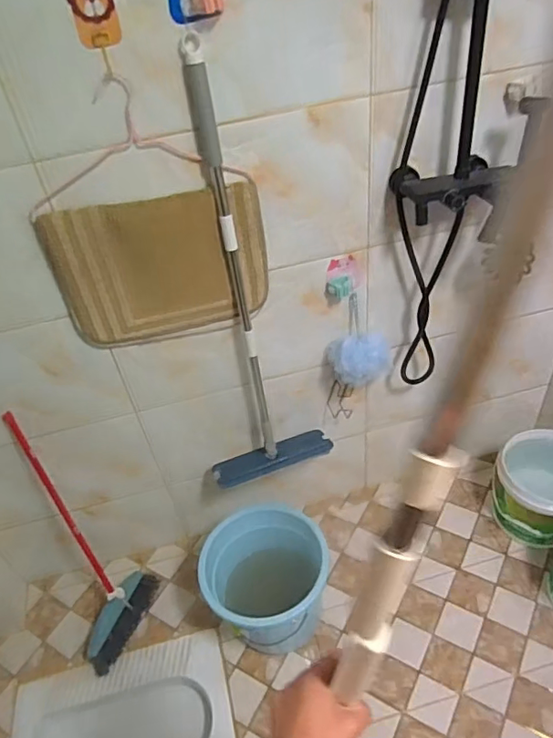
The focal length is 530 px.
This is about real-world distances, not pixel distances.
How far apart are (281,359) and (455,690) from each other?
2.991ft

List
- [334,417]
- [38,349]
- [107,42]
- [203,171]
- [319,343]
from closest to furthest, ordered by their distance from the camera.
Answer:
[107,42] < [203,171] < [38,349] < [319,343] < [334,417]

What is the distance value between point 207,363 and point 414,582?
2.785 ft

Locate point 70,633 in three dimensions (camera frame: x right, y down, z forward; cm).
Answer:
(-58.9, 75.8, 148.6)

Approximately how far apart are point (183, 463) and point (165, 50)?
961mm

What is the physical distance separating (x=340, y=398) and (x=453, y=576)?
0.61 meters

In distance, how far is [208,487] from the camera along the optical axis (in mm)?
1514

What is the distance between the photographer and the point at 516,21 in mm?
1020

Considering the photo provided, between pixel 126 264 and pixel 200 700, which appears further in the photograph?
pixel 200 700

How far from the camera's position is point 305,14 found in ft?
2.95

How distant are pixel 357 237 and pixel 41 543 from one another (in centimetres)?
122.9

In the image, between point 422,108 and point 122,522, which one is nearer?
point 422,108

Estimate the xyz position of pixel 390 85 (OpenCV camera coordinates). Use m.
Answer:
(0.203, -0.505, 0.988)

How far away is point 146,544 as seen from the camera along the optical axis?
62.52 inches

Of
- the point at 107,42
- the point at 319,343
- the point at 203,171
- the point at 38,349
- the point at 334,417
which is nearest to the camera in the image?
the point at 107,42

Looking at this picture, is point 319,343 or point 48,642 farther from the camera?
point 48,642

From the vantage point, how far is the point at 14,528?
147.3 cm

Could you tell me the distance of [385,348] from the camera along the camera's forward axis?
1.31 metres

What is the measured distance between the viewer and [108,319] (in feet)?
3.62

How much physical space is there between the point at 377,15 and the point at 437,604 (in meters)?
1.35

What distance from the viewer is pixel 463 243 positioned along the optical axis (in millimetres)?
1207

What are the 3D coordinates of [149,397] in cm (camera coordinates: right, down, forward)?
(-31.1, 7.1, 130.3)

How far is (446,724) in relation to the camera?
1.21 meters
